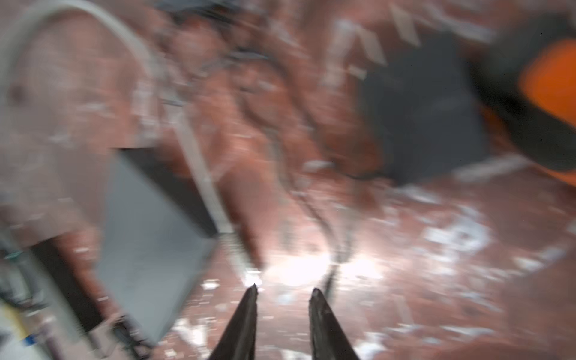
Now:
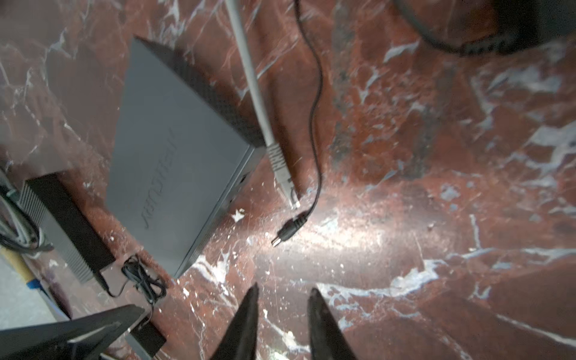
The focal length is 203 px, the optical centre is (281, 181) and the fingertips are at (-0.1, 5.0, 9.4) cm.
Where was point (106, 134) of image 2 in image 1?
[97, 208]
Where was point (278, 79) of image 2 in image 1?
[231, 177]
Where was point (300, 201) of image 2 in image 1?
[258, 276]
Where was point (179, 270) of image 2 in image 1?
[160, 331]
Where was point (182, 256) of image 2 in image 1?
[162, 319]
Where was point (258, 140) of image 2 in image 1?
[214, 229]
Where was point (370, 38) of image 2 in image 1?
[296, 154]
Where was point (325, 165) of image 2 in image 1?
[274, 246]
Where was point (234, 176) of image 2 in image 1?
[196, 261]
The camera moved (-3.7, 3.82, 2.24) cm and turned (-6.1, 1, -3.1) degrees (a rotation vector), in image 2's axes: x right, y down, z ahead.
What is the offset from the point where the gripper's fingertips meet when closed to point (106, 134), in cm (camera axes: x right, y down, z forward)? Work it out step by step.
In image 1: (97, 208)
Lens distortion: small, but non-square pixels can throw off triangulation
Depth by eye ~ 20.7 cm
Right of the camera ~ -17.8 cm
Down from the camera ~ -4.5 cm
From the fingertips = (right, down, depth) - fingertips = (-17.8, -4.5, 20.7) - (-0.1, 5.0, 9.4) = (-17.7, -9.5, 11.3) cm
Would closing now pinch that exact spot? no
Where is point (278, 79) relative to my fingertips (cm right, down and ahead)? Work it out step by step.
In image 1: (231, 177)
Lens distortion: small, but non-square pixels can throw off triangulation
Depth by eye ~ 12.5 cm
Right of the camera ~ -0.2 cm
Down from the camera ~ -5.8 cm
From the fingertips = (right, down, depth) - fingertips = (-0.2, -5.8, 12.5) - (-0.1, 5.0, 9.4) = (-0.1, -10.8, 3.1) cm
Would closing now pinch that exact spot? no
